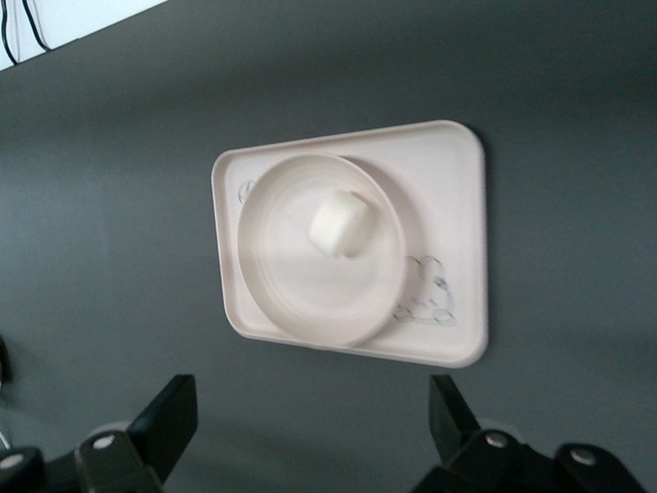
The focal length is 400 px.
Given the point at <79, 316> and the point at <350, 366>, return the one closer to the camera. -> The point at <350, 366>.
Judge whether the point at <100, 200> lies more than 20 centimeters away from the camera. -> Yes.
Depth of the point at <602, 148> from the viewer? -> Around 29.3 centimeters.
